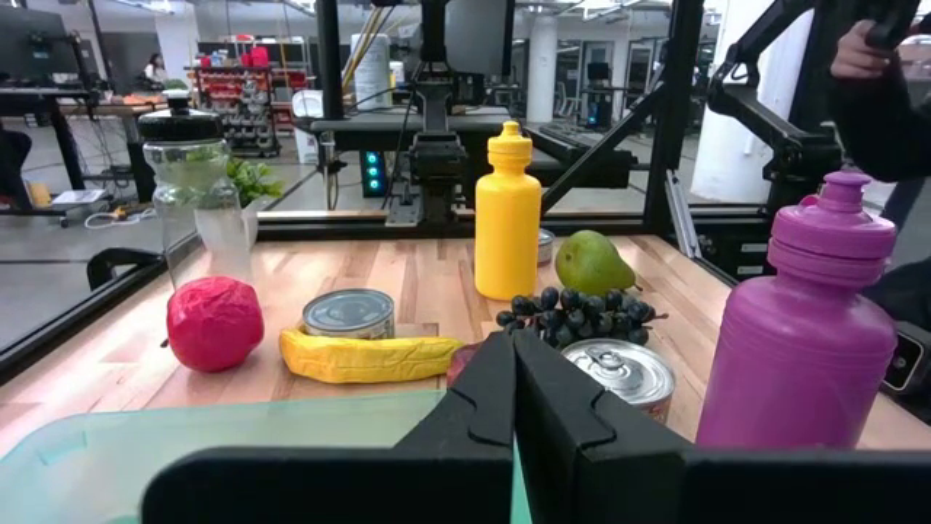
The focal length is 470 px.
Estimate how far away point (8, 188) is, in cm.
336.5
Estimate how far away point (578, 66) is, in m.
4.149
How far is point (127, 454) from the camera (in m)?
0.258
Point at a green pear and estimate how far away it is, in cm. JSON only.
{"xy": [592, 270], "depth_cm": 52.5}
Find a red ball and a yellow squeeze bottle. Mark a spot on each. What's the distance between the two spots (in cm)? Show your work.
Red ball: at (214, 312), depth ≈ 38.0 cm
Yellow squeeze bottle: at (509, 188), depth ≈ 49.3 cm
Offset in the image plane ≈ 27.6 cm
Depth offset = 49.3 - 38.0 = 11.3 cm
Total distance = sqrt(offset in the image plane^2 + depth offset^2) = sqrt(27.6^2 + 11.3^2) = 29.8 cm
